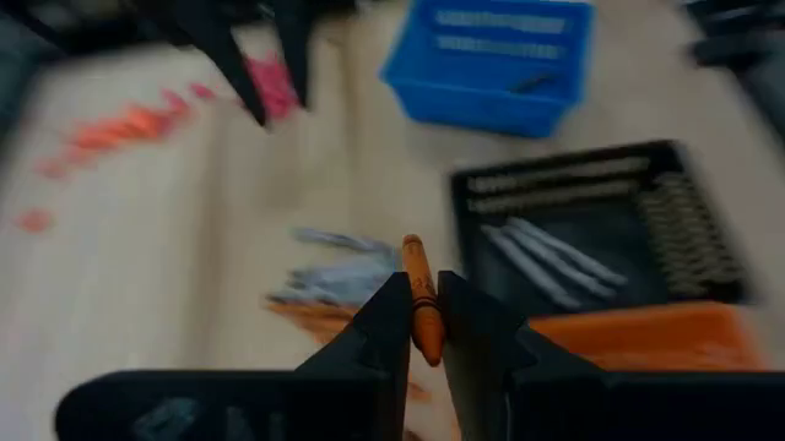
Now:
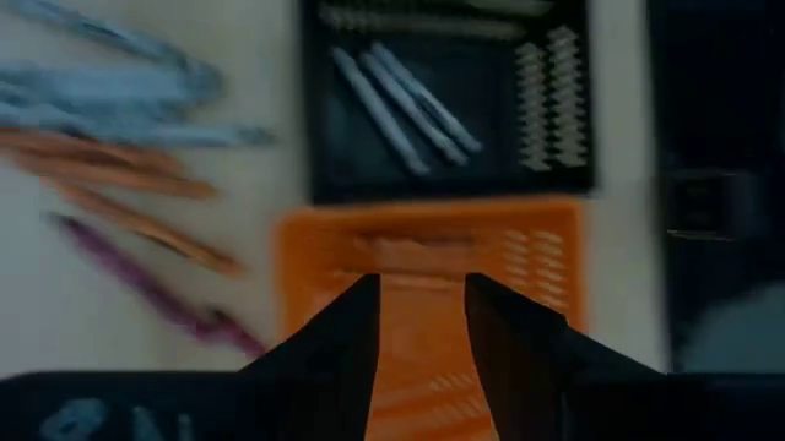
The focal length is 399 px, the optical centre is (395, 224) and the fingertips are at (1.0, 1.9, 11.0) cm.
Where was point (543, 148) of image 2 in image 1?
[691, 273]
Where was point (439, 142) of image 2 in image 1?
[578, 280]
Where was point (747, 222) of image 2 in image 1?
out of view
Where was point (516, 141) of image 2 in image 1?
[660, 271]
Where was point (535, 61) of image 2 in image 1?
[653, 203]
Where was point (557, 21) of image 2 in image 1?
[658, 170]
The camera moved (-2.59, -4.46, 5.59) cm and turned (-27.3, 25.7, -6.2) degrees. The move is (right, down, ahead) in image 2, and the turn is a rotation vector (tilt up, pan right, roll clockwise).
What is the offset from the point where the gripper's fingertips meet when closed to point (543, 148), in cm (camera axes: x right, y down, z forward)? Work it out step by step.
In image 1: (691, 273)
Lens distortion: small
With the camera's turn undone = (691, 273) rotated by (27.3, -25.7, 6.2) degrees = (480, 102)
Shift in x = 480 - 543 = -63 px
Pixels from centre = 480 - 395 = 85 px
Depth = (focal length × move right - pixels from centre × move ahead) / shift = (399 × (-2.59) - 85 × 5.59) / (-63) = (-1033.41 - 475.15) / (-63) = -1508.56 / (-63) = 23.9 cm
Right of the camera = (x - centre x) × depth / focal length = (543 - 395) × 23.9 / 399 = 8.9 cm
Down from the camera = (y - centre y) × depth / focal length = (148 - 224) × 23.9 / 399 = -4.6 cm
Offset = (right, down, depth) - fingertips = (8.9, -4.6, 23.9) - (1.0, 1.9, 11.0) = (7.9, -6.5, 12.9) cm
Would the fingertips close on that exact spot? no
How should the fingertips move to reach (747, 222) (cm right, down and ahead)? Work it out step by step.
In image 1: out of view, so can't triangulate
Estimated depth ≈ 24.9 cm
Right of the camera ≈ 22.3 cm
Down from the camera ≈ -0.1 cm
Offset = (right, down, depth) - fingertips = (22.3, -0.1, 24.9) - (1.0, 1.9, 11.0) = (21.3, -2.0, 13.9) cm
Would the fingertips close on that exact spot? no
